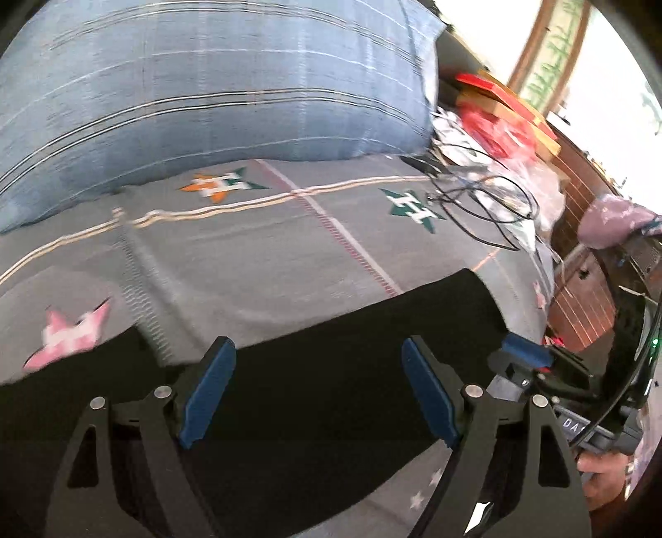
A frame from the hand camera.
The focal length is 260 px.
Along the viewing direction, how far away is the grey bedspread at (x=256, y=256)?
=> I'd estimate 21.6 cm.
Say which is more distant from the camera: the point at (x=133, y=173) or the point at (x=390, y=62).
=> Probably the point at (x=390, y=62).
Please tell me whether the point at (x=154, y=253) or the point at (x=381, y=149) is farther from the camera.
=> The point at (x=381, y=149) is further away.
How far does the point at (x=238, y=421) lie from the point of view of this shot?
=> I'd estimate 12.3 cm.
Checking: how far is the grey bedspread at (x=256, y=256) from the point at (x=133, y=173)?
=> It's about 23.5 cm.
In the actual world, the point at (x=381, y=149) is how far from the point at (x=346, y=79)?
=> My estimate is 19.2 cm.
